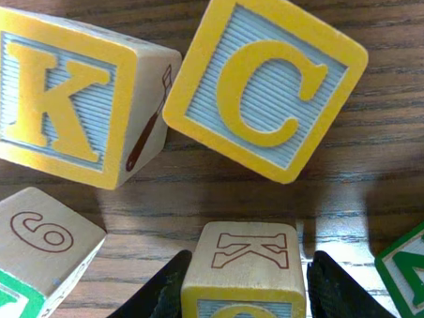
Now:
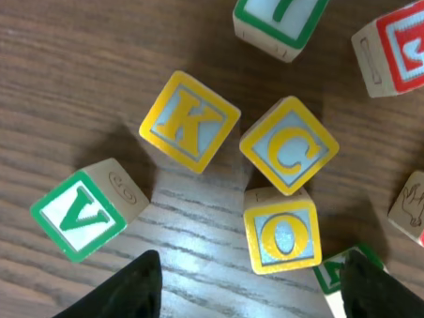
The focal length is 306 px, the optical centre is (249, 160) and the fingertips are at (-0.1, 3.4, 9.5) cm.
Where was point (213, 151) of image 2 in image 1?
[118, 144]
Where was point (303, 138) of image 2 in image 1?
[282, 59]
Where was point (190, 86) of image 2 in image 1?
[26, 31]
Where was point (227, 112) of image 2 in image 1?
[111, 57]
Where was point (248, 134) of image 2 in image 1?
[170, 89]
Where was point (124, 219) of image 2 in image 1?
[37, 289]
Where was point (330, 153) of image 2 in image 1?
[351, 72]
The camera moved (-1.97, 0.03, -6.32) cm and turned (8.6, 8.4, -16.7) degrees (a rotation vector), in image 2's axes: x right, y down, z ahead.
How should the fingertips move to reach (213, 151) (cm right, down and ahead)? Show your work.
In image 1: (118, 144)
Lens distortion: small
Without the rotation = (118, 144) rotated by (-8.6, -8.4, 16.7) degrees = (67, 143)
Shift in x = 67 - 213 = -146 px
Pixels from centre = 67 - 249 = -182 px
Depth = (focal length * move right - pixels from centre * move ahead) / shift = (306 * (-1.97) - (-182) * (-6.32)) / (-146) = (-602.82 - 1150.24) / (-146) = -1753.06 / (-146) = 12.0 cm
Right of the camera = (x - centre x) * depth / focal length = (213 - 249) * 12.0 / 306 = -1.4 cm
Down from the camera = (y - centre y) * depth / focal length = (151 - 160) * 12.0 / 306 = -0.4 cm
From the fingertips = (right, down, depth) - fingertips = (-1.4, -0.4, 12.0) - (-0.1, 3.4, 9.5) = (-1.3, -3.8, 2.5) cm
Between the fingers? no
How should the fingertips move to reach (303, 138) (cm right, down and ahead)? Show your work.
In image 1: (282, 59)
Lens distortion: small
Without the rotation = (282, 59) rotated by (-8.6, -8.4, 16.7) degrees = (257, 115)
Shift in x = 257 - 303 = -46 px
Pixels from centre = 257 - 249 = 8 px
Depth = (focal length * move right - pixels from centre * move ahead) / shift = (306 * (-1.97) - 8 * (-6.32)) / (-46) = (-602.82 - (-50.56)) / (-46) = -552.26 / (-46) = 12.0 cm
Right of the camera = (x - centre x) * depth / focal length = (303 - 249) * 12.0 / 306 = 2.1 cm
Down from the camera = (y - centre y) * depth / focal length = (138 - 160) * 12.0 / 306 = -0.9 cm
From the fingertips = (right, down, depth) - fingertips = (2.1, -0.9, 12.0) - (-0.1, 3.4, 9.5) = (2.2, -4.3, 2.5) cm
Between the fingers? no
